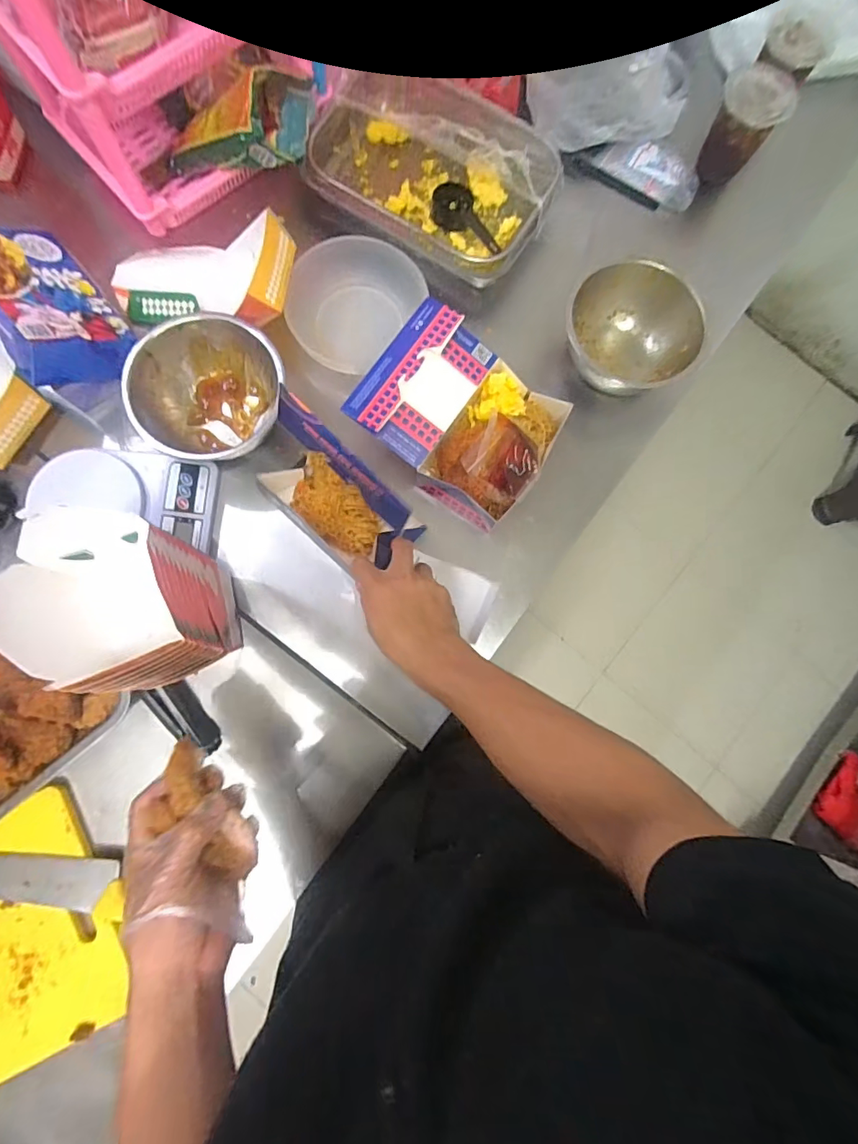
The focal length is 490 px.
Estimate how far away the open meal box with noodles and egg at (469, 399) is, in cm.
58.5
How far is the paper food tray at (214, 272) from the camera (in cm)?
59.5
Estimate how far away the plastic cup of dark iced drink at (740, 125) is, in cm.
65.9
